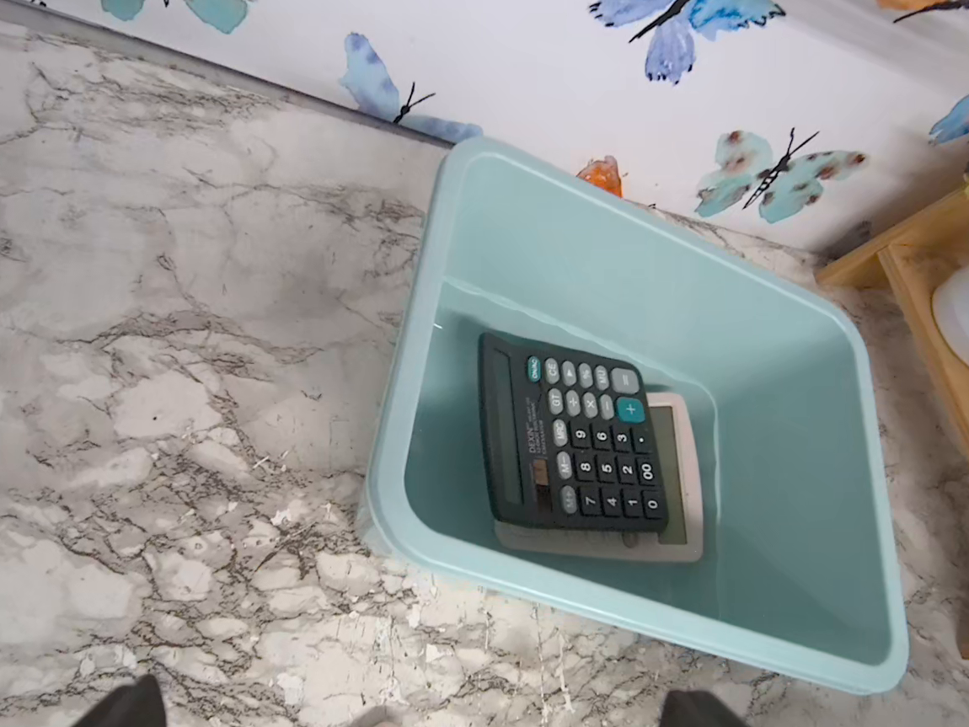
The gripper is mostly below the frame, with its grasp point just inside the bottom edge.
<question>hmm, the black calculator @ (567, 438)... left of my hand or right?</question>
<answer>Right!</answer>
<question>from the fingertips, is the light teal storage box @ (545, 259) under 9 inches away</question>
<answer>nope</answer>
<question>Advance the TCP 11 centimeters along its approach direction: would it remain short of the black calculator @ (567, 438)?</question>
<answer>yep</answer>
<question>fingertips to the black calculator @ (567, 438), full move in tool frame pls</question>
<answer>4.1 inches right, 4.1 inches down, 10.1 inches forward</answer>
